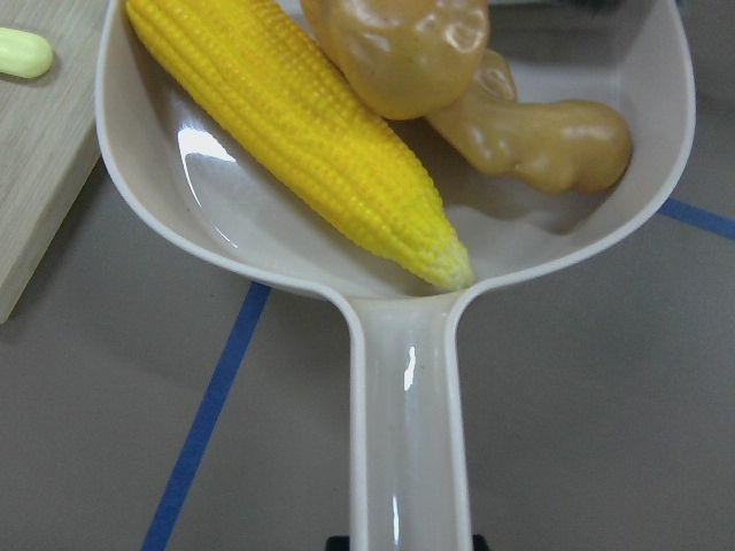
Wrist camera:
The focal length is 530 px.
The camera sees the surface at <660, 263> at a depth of 266 millimeters.
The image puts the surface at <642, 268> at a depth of 266 millimeters.
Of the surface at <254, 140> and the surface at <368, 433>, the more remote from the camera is the surface at <254, 140>.
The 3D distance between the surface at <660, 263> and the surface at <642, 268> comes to 10 millimeters.
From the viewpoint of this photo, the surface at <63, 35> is 262 millimeters away.
